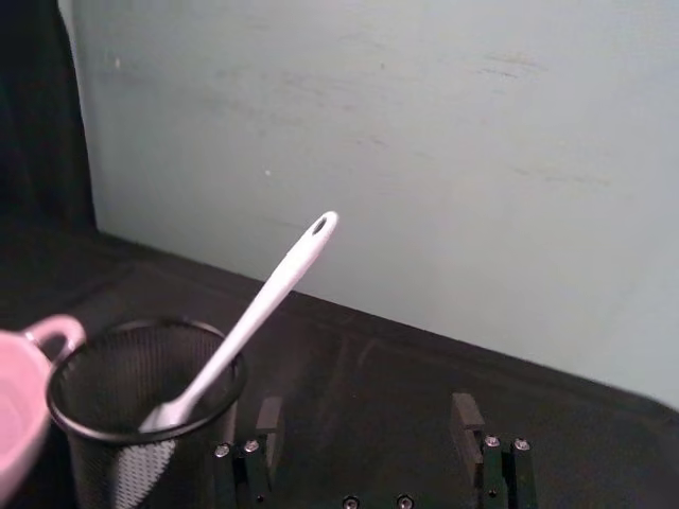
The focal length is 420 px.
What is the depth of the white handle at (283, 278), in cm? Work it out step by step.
Actual size ≈ 12.9 cm
Edges: (189, 400), (335, 212)
Size in pixels = √((335 - 189)² + (400 - 212)²) = 238 px
Depth = focal length × actual size / size in pixels = 420 × 12.9 / 238 = 22.8 cm
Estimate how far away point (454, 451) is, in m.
0.32
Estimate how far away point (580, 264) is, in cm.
68.4
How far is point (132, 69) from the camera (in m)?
0.79
